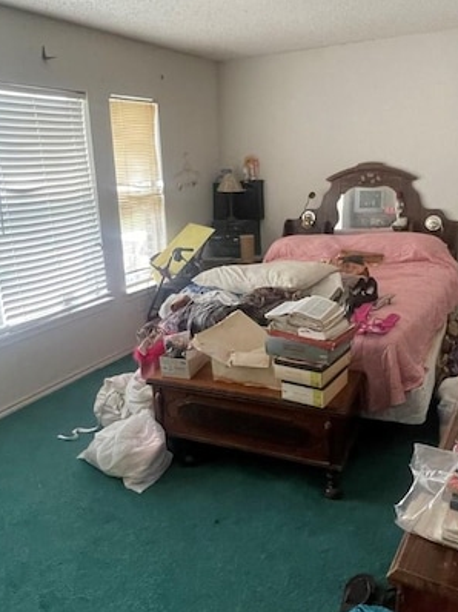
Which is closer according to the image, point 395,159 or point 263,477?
point 263,477

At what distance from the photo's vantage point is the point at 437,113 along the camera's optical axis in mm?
4115

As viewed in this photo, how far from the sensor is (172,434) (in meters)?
2.56

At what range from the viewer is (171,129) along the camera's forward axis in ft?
14.4

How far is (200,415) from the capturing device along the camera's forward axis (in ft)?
8.26

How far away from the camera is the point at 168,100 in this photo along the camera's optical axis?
4.33 meters

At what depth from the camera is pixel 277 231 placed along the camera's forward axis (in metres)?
4.96

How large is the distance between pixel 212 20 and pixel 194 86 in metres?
1.16

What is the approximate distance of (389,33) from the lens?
13.1 feet

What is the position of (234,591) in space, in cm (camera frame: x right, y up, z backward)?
(2, -97, -184)

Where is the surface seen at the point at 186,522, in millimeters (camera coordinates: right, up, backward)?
(-171, -876, -2194)

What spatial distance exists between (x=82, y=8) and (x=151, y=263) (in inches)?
65.8

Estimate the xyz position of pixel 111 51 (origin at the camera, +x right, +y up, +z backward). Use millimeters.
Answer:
(-832, 1809, -3764)

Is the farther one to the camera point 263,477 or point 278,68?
point 278,68

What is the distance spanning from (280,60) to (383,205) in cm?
157

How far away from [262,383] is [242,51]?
10.7ft

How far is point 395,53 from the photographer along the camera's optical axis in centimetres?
416

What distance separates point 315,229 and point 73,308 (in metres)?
2.15

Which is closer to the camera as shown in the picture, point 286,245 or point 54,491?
point 54,491

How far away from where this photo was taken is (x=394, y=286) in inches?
132

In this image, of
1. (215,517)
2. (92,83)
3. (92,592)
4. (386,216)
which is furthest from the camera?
(386,216)

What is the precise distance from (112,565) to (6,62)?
108 inches

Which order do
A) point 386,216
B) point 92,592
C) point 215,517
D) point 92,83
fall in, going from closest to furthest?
point 92,592 < point 215,517 < point 92,83 < point 386,216
